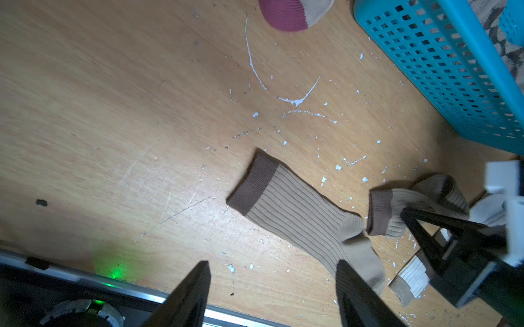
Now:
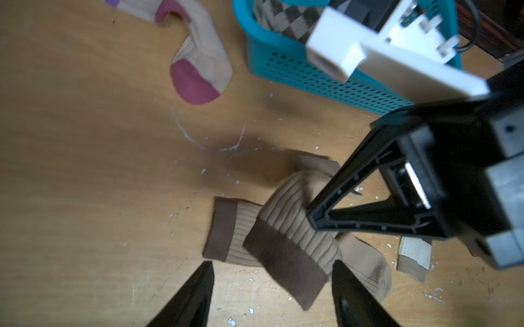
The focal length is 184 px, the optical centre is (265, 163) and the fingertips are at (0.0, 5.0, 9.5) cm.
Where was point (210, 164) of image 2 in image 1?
[265, 110]
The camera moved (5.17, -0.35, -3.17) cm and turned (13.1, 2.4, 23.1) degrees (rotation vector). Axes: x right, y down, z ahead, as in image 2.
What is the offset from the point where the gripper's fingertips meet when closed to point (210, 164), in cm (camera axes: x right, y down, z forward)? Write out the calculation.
Match in image 1: (265, 110)
Lens distortion: small
Corrected for the turn = (265, 110) rotated by (-13.1, -2.4, -23.1) degrees = (246, 158)
Disparity in x = 246 - 210 = 36 px
Pixels from centre = 246 - 265 = -19 px
Depth = (focal length × move right - pixels from centre × move ahead) / disparity = (184 × 5.17 - (-19) × (-3.17)) / 36 = (951.28 - 60.23) / 36 = 891.05 / 36 = 24.8 cm
Right of the camera ≈ -7.5 cm
Down from the camera ≈ 0.0 cm
Offset = (right, down, depth) - fingertips = (-7.5, 0.0, 24.8) - (0.0, 5.0, 9.5) = (-7.5, -5.0, 15.3) cm
Would closing now pinch that exact spot? no
